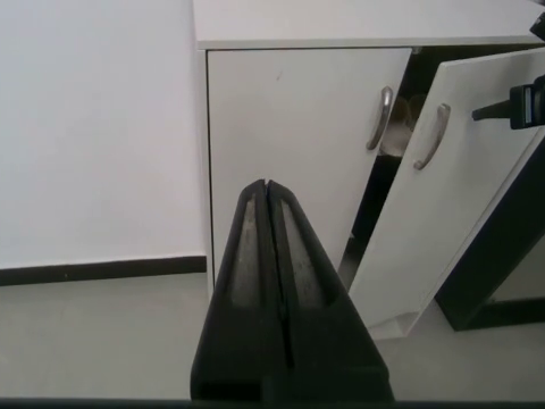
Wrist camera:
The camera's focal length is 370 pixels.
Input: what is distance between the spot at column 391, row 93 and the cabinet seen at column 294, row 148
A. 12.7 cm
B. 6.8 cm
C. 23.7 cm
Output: A
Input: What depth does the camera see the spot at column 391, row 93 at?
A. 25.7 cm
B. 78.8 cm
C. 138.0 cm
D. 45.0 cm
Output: D
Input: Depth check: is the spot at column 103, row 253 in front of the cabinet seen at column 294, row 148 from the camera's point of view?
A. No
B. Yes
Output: A
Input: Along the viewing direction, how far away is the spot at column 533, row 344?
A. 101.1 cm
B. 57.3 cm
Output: A
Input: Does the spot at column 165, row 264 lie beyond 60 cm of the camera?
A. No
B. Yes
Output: B
